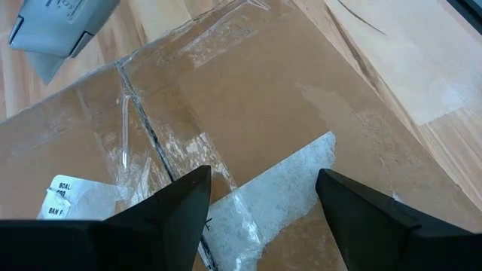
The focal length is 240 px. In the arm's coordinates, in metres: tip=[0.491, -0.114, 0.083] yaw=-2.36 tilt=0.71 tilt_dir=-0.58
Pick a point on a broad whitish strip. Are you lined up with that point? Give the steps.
Broad whitish strip: at (275, 199)
Where the gripper would land if lowered straight down: (266, 181)
Gap right in the picture ≈ 0.004 m
Gap up in the picture ≈ -0.008 m
Picture right, in the arm's axes = (cos(yaw), sin(yaw)) = (cos(-2.36), sin(-2.36)) = (-0.710, -0.704)
Picture up, in the arm's axes = (-sin(yaw), cos(yaw)) = (0.704, -0.710)
Move = gap right × picture right + gap up × picture up = 0.004 × (-0.710, -0.704) + (-0.008) × (0.704, -0.710) = (-0.008, 0.003) m
New position = tip + move = (0.491, -0.114) + (-0.008, 0.003) = (0.483, -0.111) m
Length of the move = √((-0.008)² + 0.003²) = 0.009 m
Lined up (within 0.02 m)? 0.009 < 0.02, so yes
